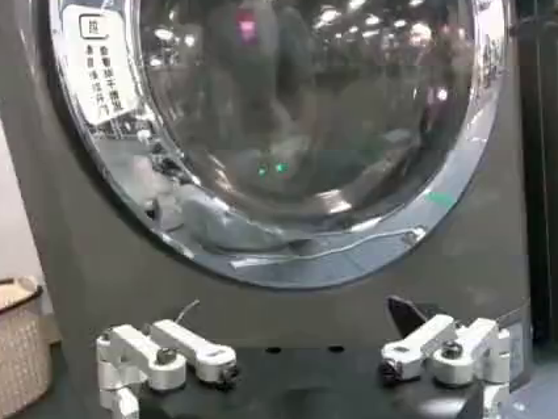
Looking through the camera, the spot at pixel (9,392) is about 81 cm away.
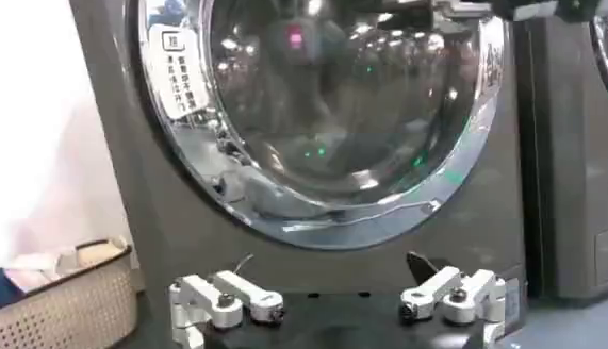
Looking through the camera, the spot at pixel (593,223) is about 68 cm away.
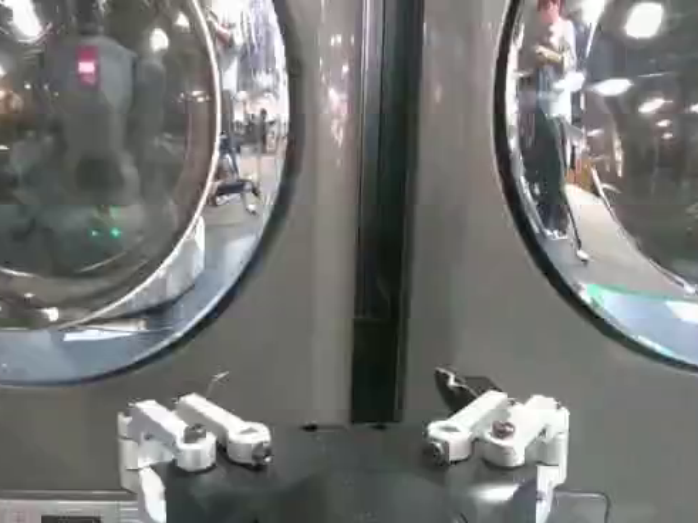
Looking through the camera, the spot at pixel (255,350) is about 54 cm away.
